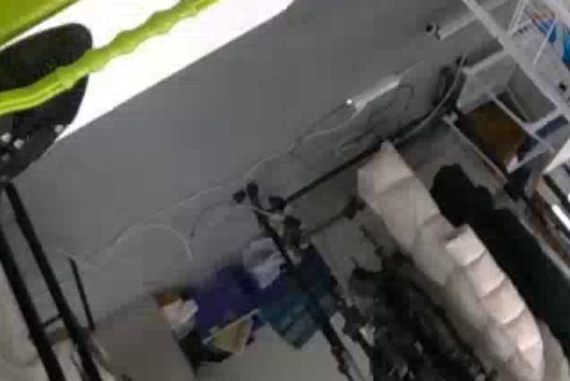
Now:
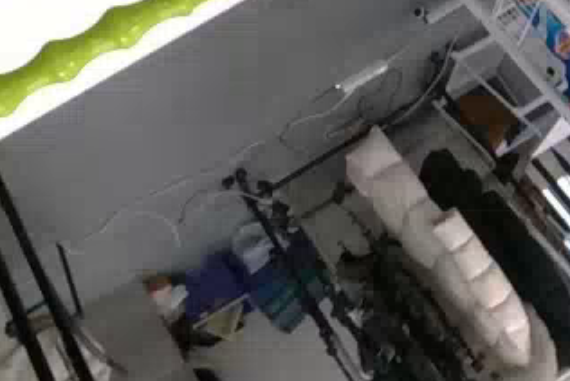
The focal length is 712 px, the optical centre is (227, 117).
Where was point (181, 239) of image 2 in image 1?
[192, 254]
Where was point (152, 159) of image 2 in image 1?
[165, 174]
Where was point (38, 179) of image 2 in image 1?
[53, 193]
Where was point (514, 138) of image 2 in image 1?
[526, 153]
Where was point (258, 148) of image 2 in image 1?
[272, 163]
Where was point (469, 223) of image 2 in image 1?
[482, 239]
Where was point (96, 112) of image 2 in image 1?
[111, 127]
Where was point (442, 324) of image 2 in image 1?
[455, 340]
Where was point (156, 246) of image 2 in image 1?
[167, 260]
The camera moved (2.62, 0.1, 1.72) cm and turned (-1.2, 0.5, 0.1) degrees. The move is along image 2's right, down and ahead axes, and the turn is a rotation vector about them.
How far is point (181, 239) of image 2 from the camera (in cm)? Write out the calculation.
Same point in image 1: (192, 254)
Lens distortion: small
Corrected for the turn = (192, 254) rotated by (1.2, -0.5, -0.1) degrees = (186, 239)
Shift in x = 186 - 181 = 5 px, too small to triangulate
Estimated depth: about 368.8 cm
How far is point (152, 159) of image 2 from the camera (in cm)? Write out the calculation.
Same point in image 1: (165, 174)
Lens distortion: small
Corrected for the turn = (165, 174) rotated by (1.2, -0.5, -0.1) degrees = (159, 159)
Shift in x = 159 - 152 = 7 px, too small to triangulate
Estimated depth: about 289.0 cm
